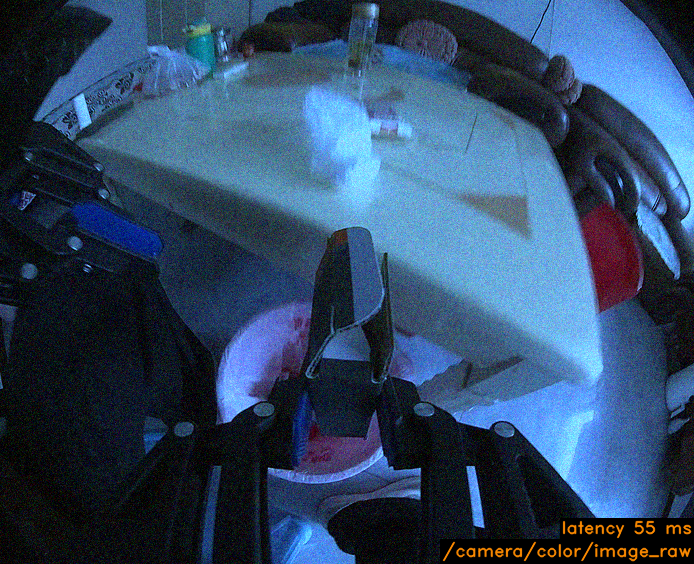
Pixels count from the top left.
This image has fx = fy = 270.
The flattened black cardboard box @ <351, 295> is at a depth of 0.077 m.
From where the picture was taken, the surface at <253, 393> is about 0.411 m away.
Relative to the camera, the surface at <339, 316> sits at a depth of 0.070 m.
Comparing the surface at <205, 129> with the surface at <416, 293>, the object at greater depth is the surface at <205, 129>.
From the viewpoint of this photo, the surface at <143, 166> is 0.262 m away.
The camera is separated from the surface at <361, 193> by 0.233 m.
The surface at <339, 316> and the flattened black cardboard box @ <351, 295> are 0.010 m apart.
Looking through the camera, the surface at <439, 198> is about 0.244 m away.
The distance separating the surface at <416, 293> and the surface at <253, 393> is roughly 0.336 m.
